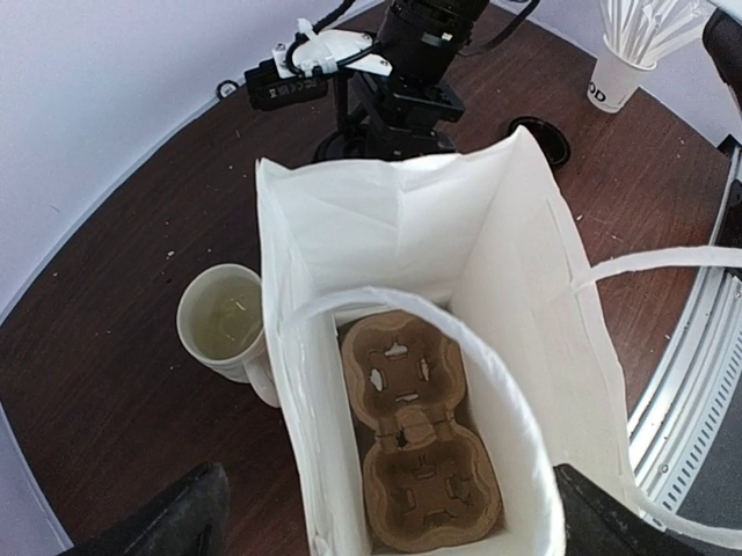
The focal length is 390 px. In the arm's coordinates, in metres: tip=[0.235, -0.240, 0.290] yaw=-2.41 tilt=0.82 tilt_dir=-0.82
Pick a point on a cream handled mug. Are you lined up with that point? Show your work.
Cream handled mug: pixel (220, 309)
Where the gripper would land, going straight down: (391, 458)
Gap right in the image ≈ -0.167 m
Gap up in the image ≈ 0.133 m
Image right, in the arm's axes = (cos(yaw), sin(yaw)) = (cos(-2.41), sin(-2.41)) = (-0.744, -0.668)
Image up, in the arm's axes = (-sin(yaw), cos(yaw)) = (0.668, -0.744)
Move = gap right × image right + gap up × image up = -0.167 × (-0.744, -0.668) + 0.133 × (0.668, -0.744) = (0.213, 0.013) m
Target = tip + move = (0.235, -0.240) + (0.213, 0.013) = (0.448, -0.227) m
Distance to move = √(0.213² + 0.013²) = 0.213 m
Lined up (within 0.02 m)? 0.213 ≥ 0.02, so no
